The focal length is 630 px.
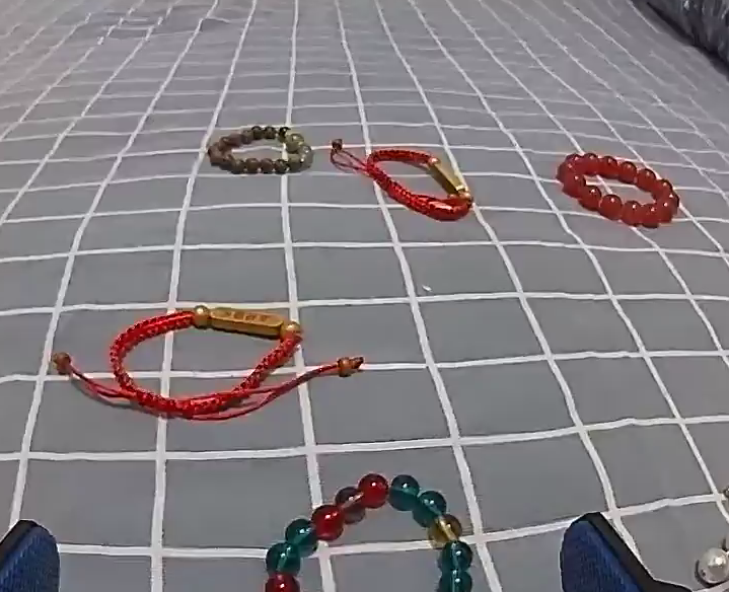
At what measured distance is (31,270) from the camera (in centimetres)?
25.8

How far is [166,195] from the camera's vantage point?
31.4cm

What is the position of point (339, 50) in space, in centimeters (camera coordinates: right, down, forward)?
(-2.0, -23.0, 55.1)

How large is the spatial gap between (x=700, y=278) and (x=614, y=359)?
101 millimetres

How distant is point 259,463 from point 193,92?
339mm

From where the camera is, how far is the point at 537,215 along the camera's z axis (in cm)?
33.1

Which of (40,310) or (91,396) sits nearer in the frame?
(91,396)

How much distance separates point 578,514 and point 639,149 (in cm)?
33.0

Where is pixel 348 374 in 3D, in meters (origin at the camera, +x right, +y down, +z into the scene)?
(-0.006, 0.029, 0.228)

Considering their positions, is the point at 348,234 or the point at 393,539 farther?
the point at 348,234

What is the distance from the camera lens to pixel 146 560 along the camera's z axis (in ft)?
0.54

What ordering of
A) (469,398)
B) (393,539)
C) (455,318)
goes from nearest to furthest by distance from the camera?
(393,539) → (469,398) → (455,318)

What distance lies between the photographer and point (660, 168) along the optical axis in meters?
0.40

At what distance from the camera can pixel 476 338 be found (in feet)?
0.82

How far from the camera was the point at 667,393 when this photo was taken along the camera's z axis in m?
0.24

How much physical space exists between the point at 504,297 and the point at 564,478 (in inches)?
3.69

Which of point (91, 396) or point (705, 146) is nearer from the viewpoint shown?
point (91, 396)

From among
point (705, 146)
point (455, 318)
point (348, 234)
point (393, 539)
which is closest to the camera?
point (393, 539)

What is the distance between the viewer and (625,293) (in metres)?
0.28

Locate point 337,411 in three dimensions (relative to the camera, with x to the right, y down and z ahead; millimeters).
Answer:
(-9, 40, 215)

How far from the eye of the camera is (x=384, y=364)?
234 millimetres

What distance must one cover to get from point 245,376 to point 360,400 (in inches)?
1.69

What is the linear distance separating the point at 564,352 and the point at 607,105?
34.5 cm
